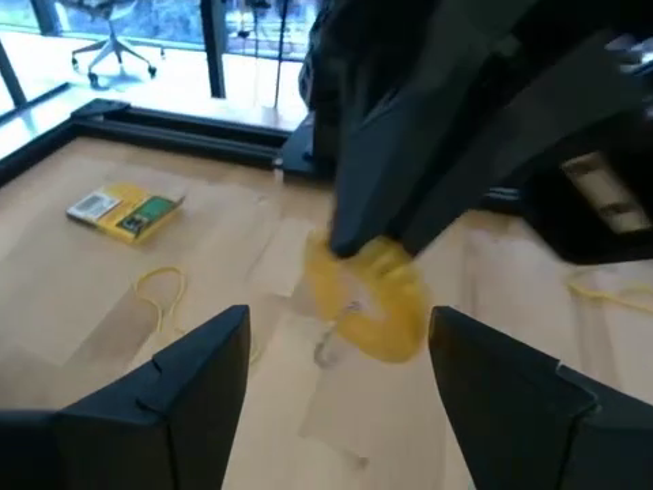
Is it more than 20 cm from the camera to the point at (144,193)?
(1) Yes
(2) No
(1)
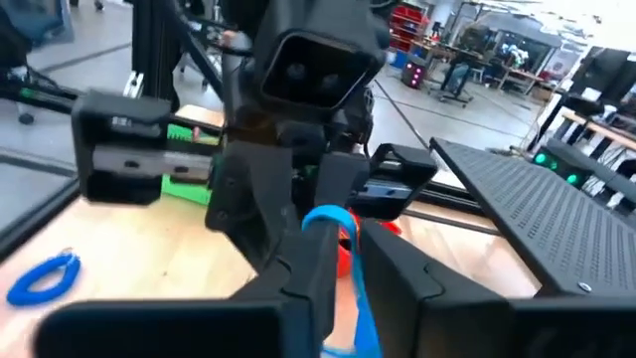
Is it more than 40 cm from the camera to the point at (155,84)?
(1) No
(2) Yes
(2)
